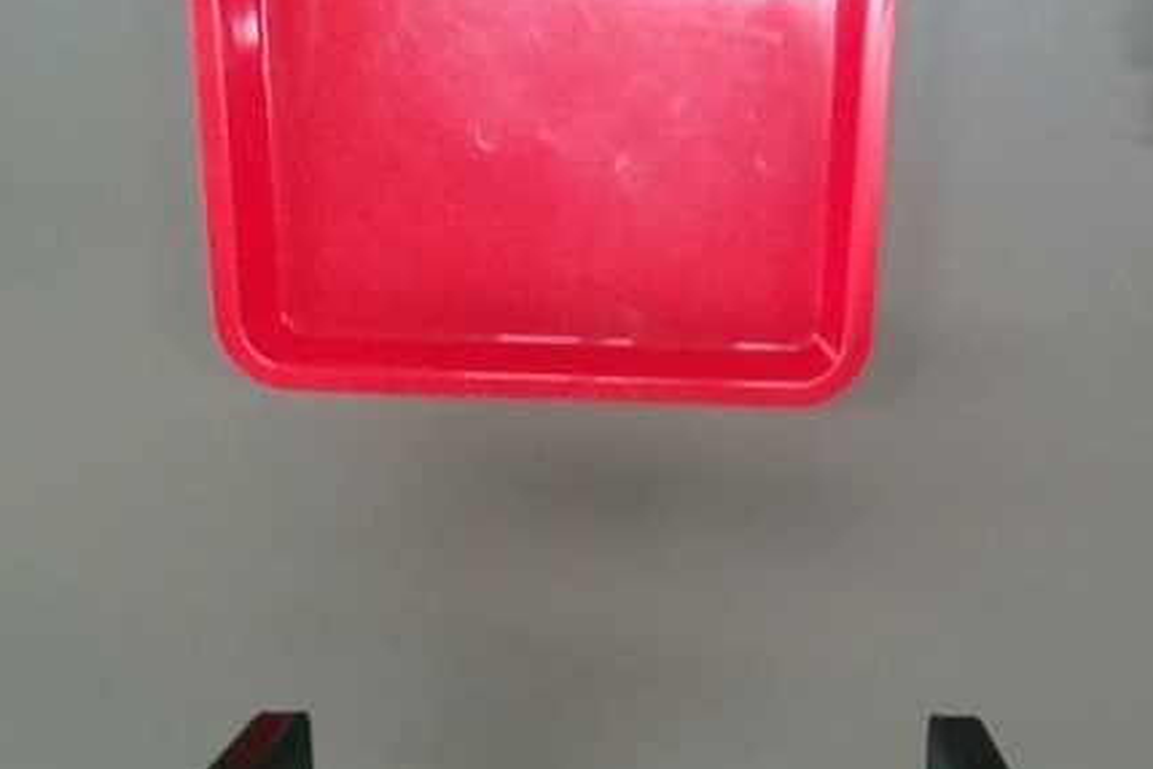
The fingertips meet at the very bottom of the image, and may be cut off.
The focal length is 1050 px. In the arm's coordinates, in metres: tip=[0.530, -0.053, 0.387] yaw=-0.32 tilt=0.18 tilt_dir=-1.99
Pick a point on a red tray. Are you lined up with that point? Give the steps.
Red tray: pixel (546, 119)
Where the gripper would land: (680, 267)
Offset right in the picture ≈ -0.065 m
Offset up in the picture ≈ 0.076 m
Picture right, in the arm's axes = (cos(yaw), sin(yaw)) = (cos(-0.32), sin(-0.32)) = (0.949, -0.315)
Picture up, in the arm's axes = (-sin(yaw), cos(yaw)) = (0.315, 0.949)
Move = offset right × picture right + offset up × picture up = -0.065 × (0.949, -0.315) + 0.076 × (0.315, 0.949) = (-0.038, 0.093) m
New position = tip + move = (0.530, -0.053) + (-0.038, 0.093) = (0.492, 0.040) m
Distance to move = √((-0.038)² + 0.093²) = 0.100 m
Lined up (within 0.02 m)? 0.100 ≥ 0.02, so no
